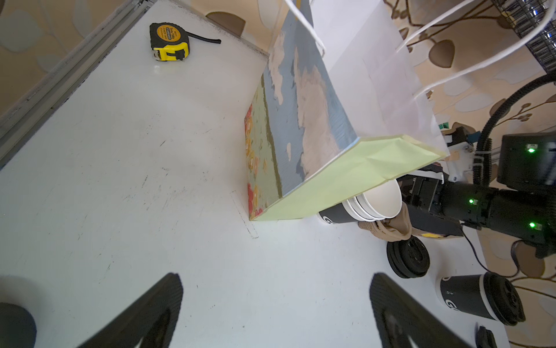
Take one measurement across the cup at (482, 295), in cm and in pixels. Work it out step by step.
Real size ≈ 8.8 cm
Edges: (477, 314), (489, 271)
Size in pixels = √((489 - 477)² + (314 - 271)²) = 45 px
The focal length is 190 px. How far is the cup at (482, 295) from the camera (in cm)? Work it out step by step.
Depth = focal length × real size / size in pixels = 190 × 8.8 / 45 = 37.2 cm
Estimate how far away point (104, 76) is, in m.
0.332
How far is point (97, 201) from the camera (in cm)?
26.9
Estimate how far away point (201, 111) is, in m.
0.384
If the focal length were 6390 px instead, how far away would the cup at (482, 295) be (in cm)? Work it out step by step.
Depth = focal length × real size / size in pixels = 6390 × 8.8 / 45 = 1249.6 cm
